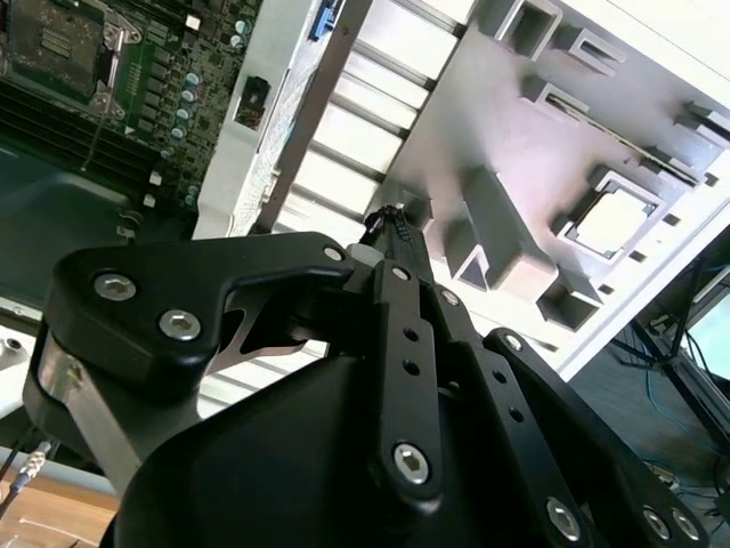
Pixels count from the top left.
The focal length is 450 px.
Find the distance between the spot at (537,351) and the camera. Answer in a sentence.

The spot at (537,351) appears at a camera distance of 18.0 inches.

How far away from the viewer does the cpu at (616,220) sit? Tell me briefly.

The cpu at (616,220) is at a depth of 14.0 inches.

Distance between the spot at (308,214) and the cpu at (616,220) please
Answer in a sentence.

A straight line from the spot at (308,214) to the cpu at (616,220) would be 9.8 inches long.

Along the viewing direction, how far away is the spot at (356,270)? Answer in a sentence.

The estimated depth of the spot at (356,270) from the camera is 4.9 inches.

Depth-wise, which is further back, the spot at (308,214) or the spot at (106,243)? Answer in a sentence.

Given the spot at (308,214) and the spot at (106,243), the farther one from the lens is the spot at (308,214).

